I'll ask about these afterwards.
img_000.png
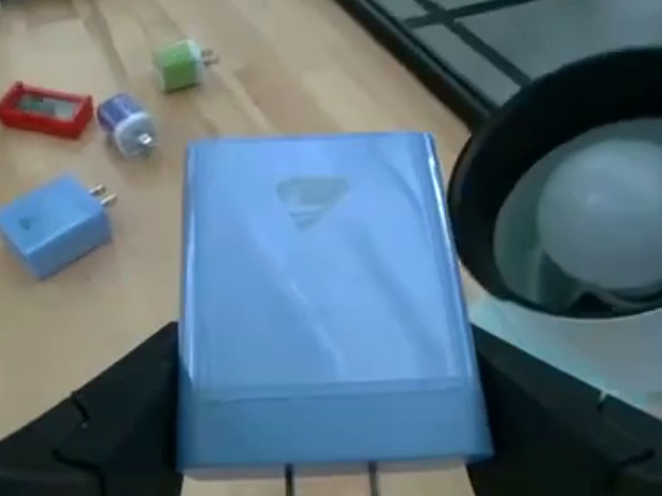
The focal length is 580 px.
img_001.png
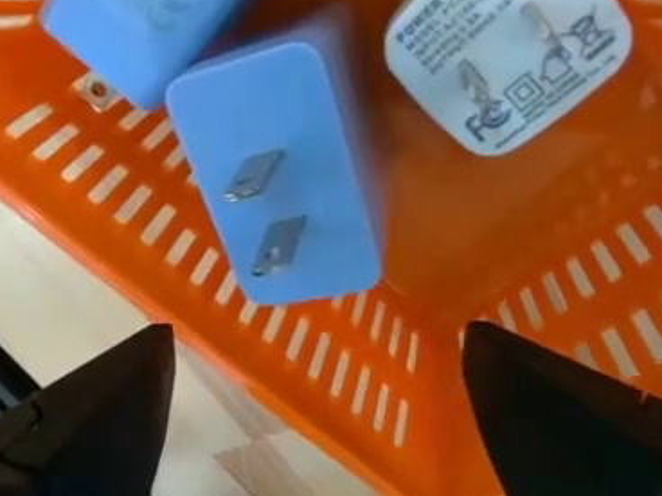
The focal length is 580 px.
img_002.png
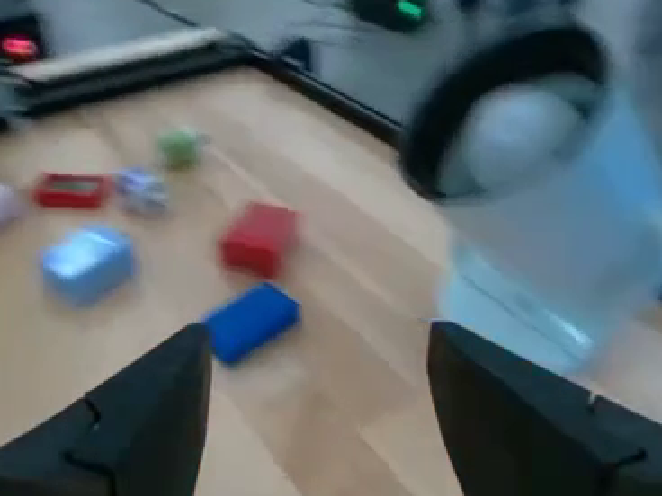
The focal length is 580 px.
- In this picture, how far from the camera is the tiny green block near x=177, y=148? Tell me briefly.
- Around 0.549 m.
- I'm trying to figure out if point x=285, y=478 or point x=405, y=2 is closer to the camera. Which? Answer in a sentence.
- The nearer one is point x=285, y=478.
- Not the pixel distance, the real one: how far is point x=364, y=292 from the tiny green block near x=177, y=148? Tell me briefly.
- Around 0.248 m, point to point.
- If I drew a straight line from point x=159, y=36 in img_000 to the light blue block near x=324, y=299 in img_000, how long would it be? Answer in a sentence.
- I get 0.494 m.
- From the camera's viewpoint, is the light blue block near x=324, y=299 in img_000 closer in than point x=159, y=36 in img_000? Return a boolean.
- true
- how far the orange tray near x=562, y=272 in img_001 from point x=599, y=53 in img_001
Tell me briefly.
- 0.060 m or so.
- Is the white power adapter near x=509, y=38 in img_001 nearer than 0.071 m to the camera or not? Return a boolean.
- false
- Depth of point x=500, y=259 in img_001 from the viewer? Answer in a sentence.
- It's about 0.168 m away.
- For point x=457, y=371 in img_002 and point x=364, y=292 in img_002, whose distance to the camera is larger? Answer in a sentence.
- Point x=364, y=292 in img_002 is further.
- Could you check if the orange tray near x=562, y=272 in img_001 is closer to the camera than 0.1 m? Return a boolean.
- false
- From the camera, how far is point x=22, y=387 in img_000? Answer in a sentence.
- I'd say 0.295 m.
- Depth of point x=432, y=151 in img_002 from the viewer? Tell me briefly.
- 0.341 m from the camera.
